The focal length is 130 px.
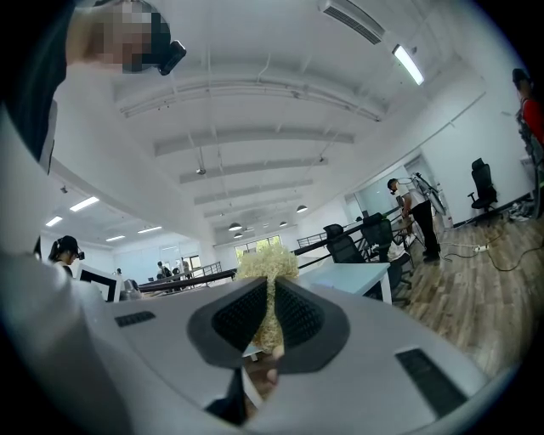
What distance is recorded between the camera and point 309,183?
20.415 ft

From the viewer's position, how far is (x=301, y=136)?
10.112 feet

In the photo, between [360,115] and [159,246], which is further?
[159,246]

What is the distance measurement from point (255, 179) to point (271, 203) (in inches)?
90.86

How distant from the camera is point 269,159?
4.048m

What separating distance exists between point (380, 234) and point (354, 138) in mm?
3765

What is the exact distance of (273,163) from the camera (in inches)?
169.49

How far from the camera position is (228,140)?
99.37 inches

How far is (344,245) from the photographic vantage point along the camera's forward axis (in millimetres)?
1509

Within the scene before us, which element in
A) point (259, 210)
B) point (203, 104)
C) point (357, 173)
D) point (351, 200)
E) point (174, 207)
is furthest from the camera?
point (259, 210)

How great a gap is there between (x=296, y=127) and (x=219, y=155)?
6.713 ft

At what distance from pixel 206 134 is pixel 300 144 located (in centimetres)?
272.3

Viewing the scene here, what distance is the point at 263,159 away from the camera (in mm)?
3964

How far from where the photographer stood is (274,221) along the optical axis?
26.698 feet

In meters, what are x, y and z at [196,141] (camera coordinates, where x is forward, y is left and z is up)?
(2.283, 1.581, 1.493)

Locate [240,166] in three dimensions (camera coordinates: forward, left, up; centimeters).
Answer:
(396.5, 100.6, 148.3)

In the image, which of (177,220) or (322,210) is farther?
(322,210)
